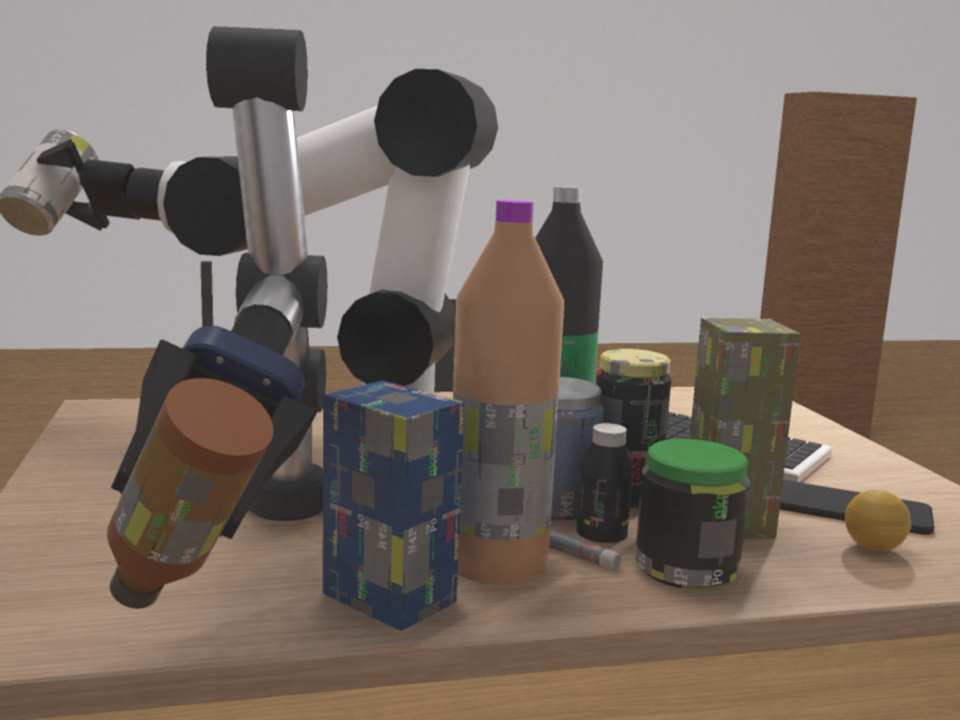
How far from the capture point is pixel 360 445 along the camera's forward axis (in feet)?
2.302

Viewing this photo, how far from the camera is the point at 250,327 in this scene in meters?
0.690

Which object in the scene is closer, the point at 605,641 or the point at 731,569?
the point at 605,641

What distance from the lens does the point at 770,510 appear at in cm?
89.5

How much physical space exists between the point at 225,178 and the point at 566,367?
419 mm

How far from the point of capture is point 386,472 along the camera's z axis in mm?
688

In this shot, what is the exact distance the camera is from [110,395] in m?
4.200

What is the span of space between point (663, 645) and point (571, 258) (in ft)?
1.413

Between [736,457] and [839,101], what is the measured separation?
10.538 feet

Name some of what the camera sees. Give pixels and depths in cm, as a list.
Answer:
- jar [692,514]: 77.1 cm
- bottle [184,486]: 50.0 cm

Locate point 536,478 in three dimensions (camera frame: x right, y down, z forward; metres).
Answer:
(0.046, 0.097, 0.775)

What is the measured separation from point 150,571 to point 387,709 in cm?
158.4

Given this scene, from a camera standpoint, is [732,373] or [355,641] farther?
[732,373]

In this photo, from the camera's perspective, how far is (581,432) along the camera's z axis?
902mm

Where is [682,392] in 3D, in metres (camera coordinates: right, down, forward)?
(0.303, 0.049, 1.424)

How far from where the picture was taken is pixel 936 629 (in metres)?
0.790

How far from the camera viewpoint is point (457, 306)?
76.7 centimetres

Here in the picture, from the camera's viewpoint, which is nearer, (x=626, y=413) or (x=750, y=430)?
(x=750, y=430)
